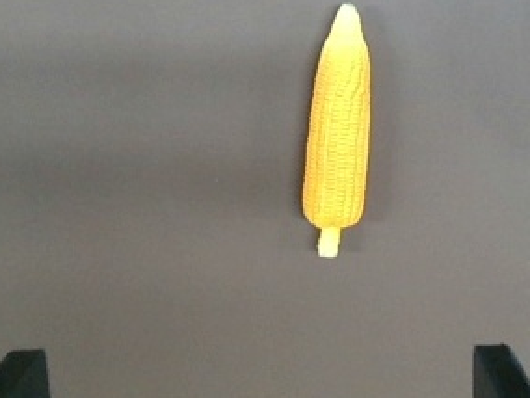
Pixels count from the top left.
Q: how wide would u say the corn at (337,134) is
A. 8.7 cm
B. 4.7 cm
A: B
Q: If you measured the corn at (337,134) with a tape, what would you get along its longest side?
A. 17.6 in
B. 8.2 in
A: B
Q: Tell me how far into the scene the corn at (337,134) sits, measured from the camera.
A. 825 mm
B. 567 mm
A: B
